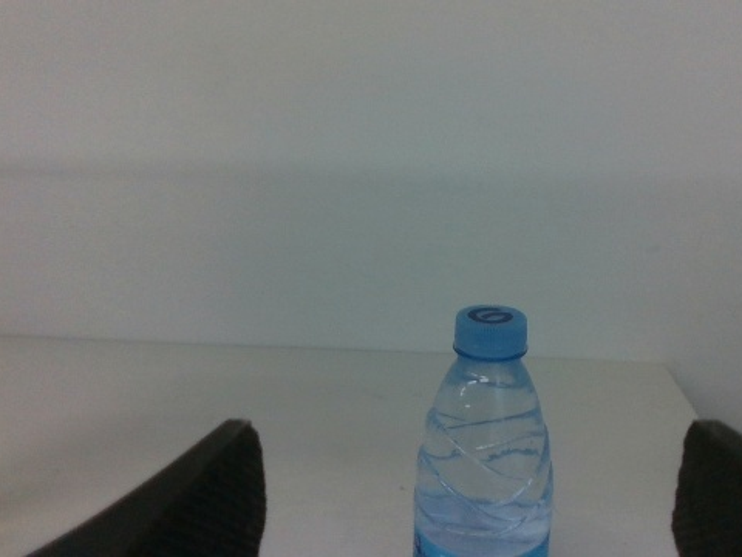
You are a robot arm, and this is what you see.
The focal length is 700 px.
Where does the bottle at (486, 464) sit laterally compared with the fingertips, in millimetres?
Right: 15 mm
Is the blue cap to the gripper's left or to its right?
A. left
B. right
B
i need the depth for the blue cap
A. 187 mm
B. 298 mm
B
Checking: how far is the bottle at (486, 464) from my camera right now?
A. 297 mm
B. 199 mm
A
